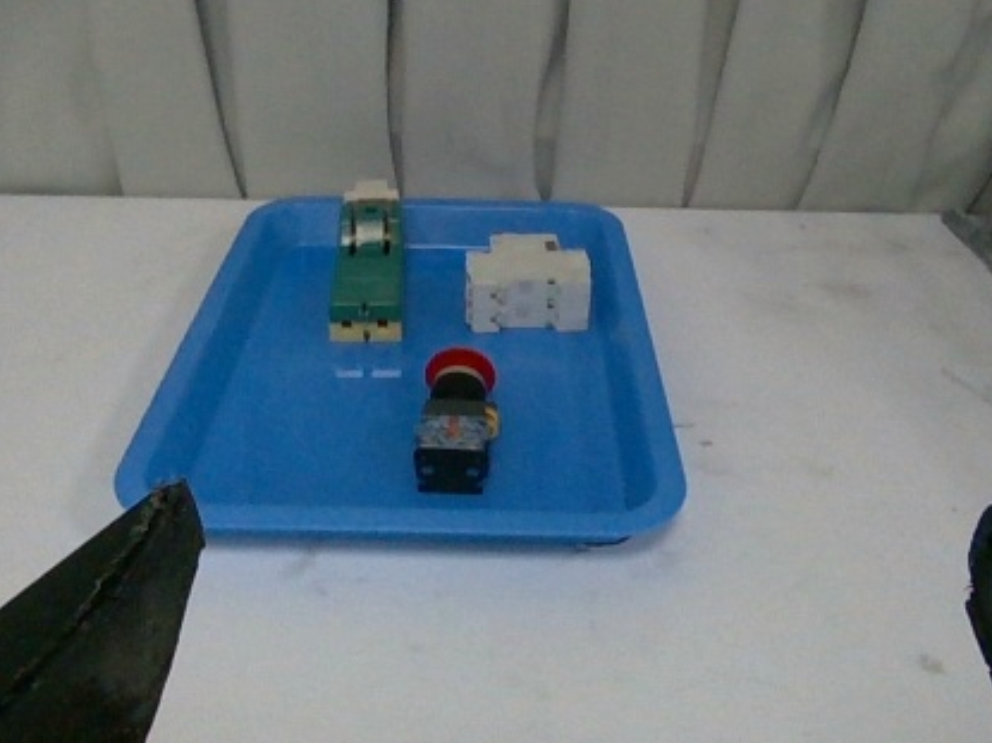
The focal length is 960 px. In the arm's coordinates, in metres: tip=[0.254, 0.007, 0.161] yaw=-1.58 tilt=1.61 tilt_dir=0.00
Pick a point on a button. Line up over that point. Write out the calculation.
Button: pixel (462, 421)
Where the gripper would land: below the image
Error right in the image: about -0.014 m
Error up in the image: about 0.308 m
Image right, in the arm's axes = (cos(yaw), sin(yaw)) = (cos(-1.58), sin(-1.58)) = (-0.009, -1.000)
Image up, in the arm's axes = (-sin(yaw), cos(yaw)) = (1.000, -0.009)
Move = error right * image right + error up * image up = -0.014 * (-0.009, -1.000) + 0.308 * (1.000, -0.009) = (0.308, 0.011) m
New position = tip + move = (0.254, 0.007) + (0.308, 0.011) = (0.562, 0.018) m
Distance to move = sqrt(0.308^2 + 0.011^2) = 0.308 m
Already lined up (within 0.02 m)? 0.308 >= 0.02, so no
